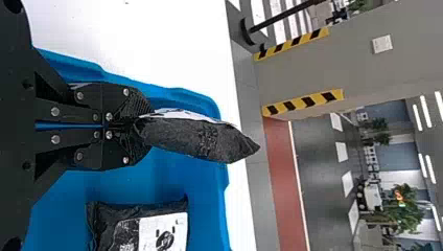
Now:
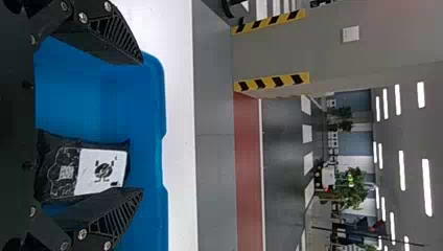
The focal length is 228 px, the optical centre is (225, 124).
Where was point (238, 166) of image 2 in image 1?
[276, 194]
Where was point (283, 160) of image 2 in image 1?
[321, 183]
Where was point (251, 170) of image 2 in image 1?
[289, 198]
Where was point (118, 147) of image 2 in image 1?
[178, 209]
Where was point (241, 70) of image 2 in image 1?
[269, 95]
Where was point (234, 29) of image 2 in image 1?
[257, 56]
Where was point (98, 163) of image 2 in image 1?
[159, 233]
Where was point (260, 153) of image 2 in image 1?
[296, 177]
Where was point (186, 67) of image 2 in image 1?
[231, 101]
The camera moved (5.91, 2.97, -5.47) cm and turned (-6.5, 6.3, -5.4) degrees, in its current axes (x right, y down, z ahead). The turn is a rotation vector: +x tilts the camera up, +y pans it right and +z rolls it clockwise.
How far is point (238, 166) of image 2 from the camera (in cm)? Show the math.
Match in image 1: (276, 194)
Lens distortion: small
With the camera's turn undone = (276, 194) rotated by (6.5, -6.3, 5.4) degrees = (244, 169)
Shift in x = 244 - 238 = 6 px, too small to triangulate
Depth by eye ~ 274.0 cm
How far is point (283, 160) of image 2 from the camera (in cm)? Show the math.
Match in image 1: (321, 183)
Lens distortion: small
With the camera's turn undone = (321, 183) rotated by (6.5, -6.3, 5.4) degrees = (286, 161)
Shift in x = 286 - 283 = 3 px, too small to triangulate
Depth by eye ~ 452.0 cm
